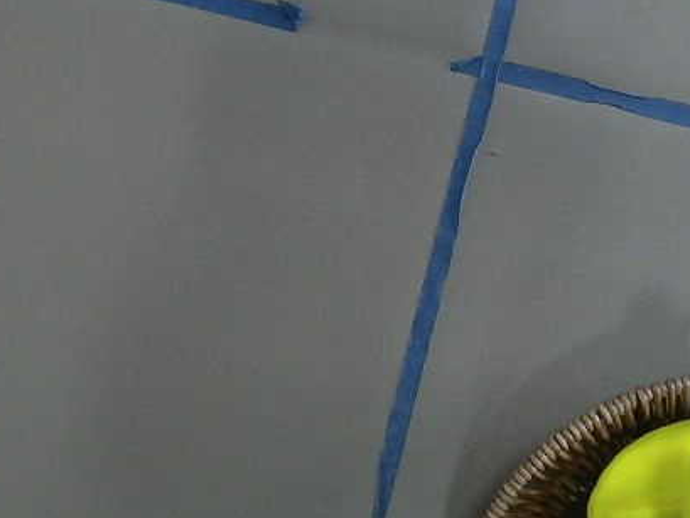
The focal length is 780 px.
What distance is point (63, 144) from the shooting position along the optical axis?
1.243 feet

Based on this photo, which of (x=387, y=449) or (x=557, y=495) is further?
(x=387, y=449)

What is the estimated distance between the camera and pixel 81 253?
1.243 feet

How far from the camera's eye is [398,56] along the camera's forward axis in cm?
36.2

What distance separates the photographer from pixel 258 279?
370 mm

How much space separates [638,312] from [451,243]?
93mm

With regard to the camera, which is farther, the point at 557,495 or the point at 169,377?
the point at 169,377

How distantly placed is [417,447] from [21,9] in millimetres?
277

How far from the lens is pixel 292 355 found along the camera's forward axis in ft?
1.211

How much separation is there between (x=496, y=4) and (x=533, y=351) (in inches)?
6.39

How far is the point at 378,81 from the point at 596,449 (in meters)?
0.192

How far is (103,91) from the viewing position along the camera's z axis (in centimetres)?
37.7

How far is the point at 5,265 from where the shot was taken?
0.383 meters

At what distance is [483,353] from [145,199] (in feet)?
0.569

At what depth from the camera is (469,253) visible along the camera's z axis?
36.0cm

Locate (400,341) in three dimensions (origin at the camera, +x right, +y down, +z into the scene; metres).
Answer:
(0.026, 0.039, 0.364)

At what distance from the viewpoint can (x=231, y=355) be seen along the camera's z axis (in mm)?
372

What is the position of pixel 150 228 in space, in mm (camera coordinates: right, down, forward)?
(-90, -14, 375)

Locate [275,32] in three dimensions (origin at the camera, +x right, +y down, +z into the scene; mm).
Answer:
(-32, -105, 368)

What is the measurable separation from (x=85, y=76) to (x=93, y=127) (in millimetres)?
24
